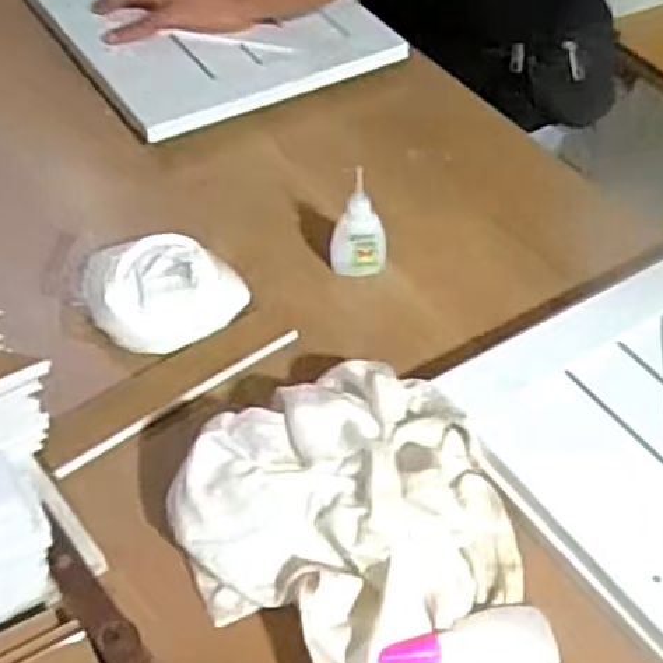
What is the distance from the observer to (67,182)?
0.750m

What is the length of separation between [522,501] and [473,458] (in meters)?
0.040

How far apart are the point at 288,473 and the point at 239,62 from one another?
497mm

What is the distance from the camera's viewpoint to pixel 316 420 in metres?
0.520

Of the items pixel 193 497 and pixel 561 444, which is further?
pixel 561 444

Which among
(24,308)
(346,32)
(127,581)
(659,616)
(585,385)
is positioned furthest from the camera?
(346,32)

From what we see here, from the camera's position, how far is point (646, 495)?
52.5 cm

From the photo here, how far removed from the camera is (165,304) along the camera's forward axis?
24.94 inches

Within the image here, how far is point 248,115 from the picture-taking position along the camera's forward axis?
82.4 cm

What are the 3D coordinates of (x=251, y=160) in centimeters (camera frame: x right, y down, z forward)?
(-6.8, -14.7, 78.6)

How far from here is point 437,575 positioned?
48.1 cm

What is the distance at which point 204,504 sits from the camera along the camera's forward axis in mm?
491

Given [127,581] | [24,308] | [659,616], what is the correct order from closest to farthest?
1. [659,616]
2. [127,581]
3. [24,308]

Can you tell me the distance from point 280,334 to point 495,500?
8.21 inches

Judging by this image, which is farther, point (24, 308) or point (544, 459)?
point (24, 308)

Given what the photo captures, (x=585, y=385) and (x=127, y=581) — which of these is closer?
(x=127, y=581)

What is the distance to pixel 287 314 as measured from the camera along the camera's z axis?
2.199ft

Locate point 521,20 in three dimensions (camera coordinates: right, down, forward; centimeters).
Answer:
(18.8, -30.7, 88.9)

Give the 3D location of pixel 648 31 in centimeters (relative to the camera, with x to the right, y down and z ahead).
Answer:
(88.3, -83.5, 247.3)

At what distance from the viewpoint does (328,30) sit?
2.917 feet

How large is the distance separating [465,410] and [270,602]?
0.176 m

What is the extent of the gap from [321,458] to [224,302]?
0.637ft

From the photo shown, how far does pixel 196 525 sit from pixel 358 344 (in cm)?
20.4
